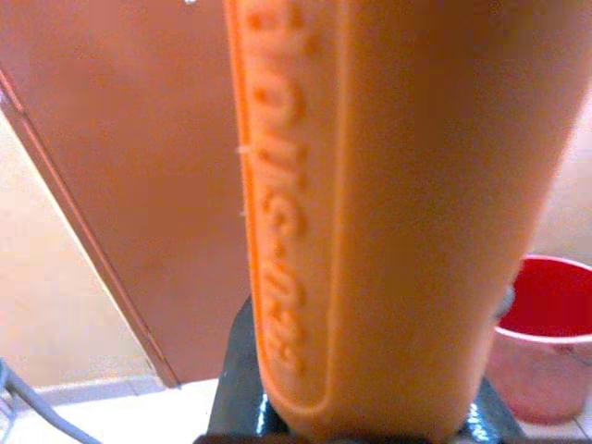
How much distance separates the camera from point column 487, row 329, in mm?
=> 56 millimetres.
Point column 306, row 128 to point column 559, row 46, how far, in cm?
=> 2.8 centimetres.
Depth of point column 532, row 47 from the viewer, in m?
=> 0.038 metres.
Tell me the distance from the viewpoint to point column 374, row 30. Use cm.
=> 3.9 centimetres.
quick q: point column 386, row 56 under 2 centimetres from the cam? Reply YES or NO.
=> NO.
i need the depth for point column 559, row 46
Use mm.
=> 38 millimetres.
